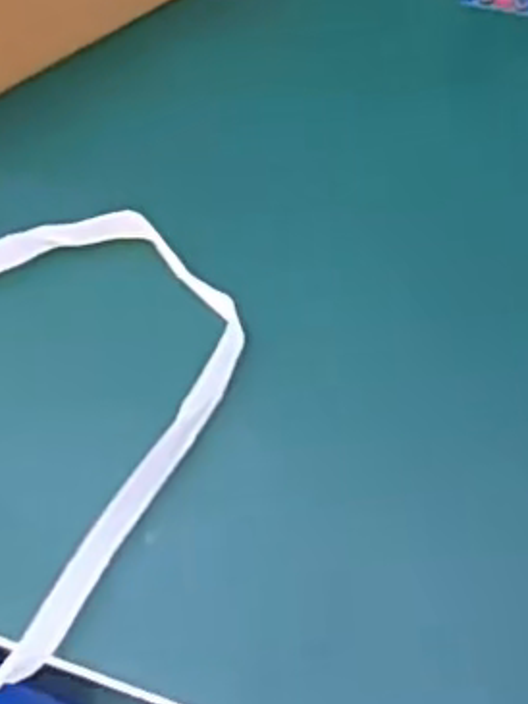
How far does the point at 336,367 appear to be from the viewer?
373mm

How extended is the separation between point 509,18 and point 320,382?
13.5cm

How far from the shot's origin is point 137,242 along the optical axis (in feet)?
1.111

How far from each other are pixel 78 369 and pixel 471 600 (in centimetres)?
14.4

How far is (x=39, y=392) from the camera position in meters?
0.336

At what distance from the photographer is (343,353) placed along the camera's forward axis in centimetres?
37.2

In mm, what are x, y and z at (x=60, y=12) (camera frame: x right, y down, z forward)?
(-65, -108, 359)

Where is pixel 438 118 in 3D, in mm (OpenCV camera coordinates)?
(57, -76, 359)

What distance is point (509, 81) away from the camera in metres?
0.351

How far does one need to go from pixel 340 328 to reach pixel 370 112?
0.072 meters

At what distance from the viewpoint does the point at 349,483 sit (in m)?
0.376

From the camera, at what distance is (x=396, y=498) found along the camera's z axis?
371 millimetres

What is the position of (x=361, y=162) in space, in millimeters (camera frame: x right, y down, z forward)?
(32, -63, 369)

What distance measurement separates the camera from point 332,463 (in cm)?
37.7

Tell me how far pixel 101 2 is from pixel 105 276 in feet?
0.314

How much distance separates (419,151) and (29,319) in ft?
0.436

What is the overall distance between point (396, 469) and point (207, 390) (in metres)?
0.086

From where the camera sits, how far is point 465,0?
1.180ft
